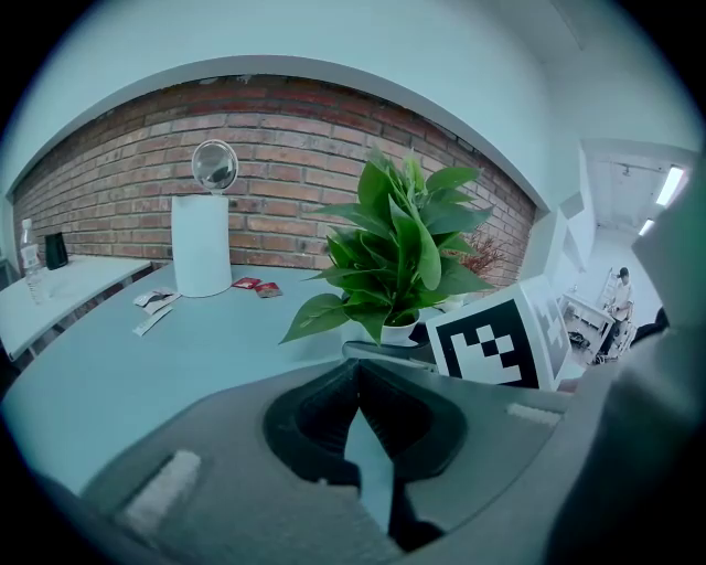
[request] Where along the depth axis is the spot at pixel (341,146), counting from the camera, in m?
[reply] 0.462 m
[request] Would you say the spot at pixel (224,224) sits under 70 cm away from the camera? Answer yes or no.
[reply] yes
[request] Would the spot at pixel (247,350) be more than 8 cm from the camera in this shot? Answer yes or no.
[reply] yes
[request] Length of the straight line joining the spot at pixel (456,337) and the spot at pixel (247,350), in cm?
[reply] 25.3 cm
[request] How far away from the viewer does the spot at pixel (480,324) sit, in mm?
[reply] 88 mm
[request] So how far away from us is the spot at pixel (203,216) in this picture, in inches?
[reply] 10.0 in
